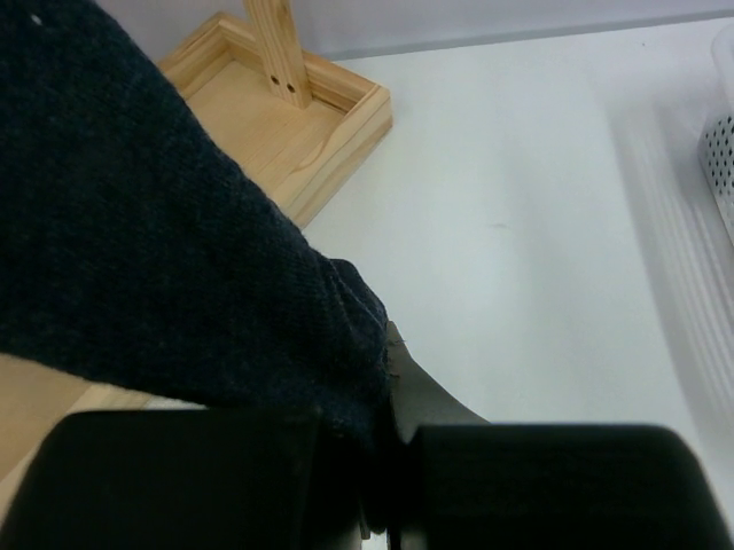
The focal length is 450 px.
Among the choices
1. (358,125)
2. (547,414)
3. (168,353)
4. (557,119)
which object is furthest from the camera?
(557,119)

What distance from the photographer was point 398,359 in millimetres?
111

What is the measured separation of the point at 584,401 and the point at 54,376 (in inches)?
16.98

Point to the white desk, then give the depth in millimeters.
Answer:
(516, 229), 405 millimeters

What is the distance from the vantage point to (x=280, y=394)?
7.8 centimetres

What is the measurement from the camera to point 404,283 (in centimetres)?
39.1

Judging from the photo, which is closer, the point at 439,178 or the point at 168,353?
the point at 168,353

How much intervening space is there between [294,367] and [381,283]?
31.3 cm

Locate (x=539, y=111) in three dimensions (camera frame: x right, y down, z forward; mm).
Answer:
(173, -171, 463)

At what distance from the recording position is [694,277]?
1.218 ft

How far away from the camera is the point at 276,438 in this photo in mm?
33

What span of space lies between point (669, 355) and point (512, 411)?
0.434 feet

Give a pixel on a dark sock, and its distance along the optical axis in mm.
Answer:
(150,229), 58 mm

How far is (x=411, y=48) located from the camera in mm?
534

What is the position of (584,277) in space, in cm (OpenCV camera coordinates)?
(18.0, 0.2, 37.9)

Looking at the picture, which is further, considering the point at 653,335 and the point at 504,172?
the point at 504,172

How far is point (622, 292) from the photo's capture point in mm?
371

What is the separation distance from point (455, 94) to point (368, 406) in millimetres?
466

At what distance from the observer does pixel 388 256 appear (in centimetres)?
40.4
